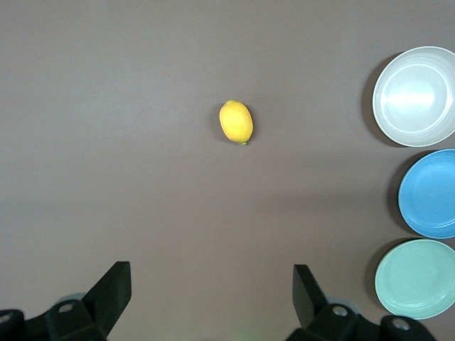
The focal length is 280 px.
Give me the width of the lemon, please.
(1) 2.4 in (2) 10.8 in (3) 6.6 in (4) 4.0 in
1
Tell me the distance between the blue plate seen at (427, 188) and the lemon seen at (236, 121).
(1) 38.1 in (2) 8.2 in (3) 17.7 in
3
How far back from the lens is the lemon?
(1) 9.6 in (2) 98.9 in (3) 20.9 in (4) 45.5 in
3
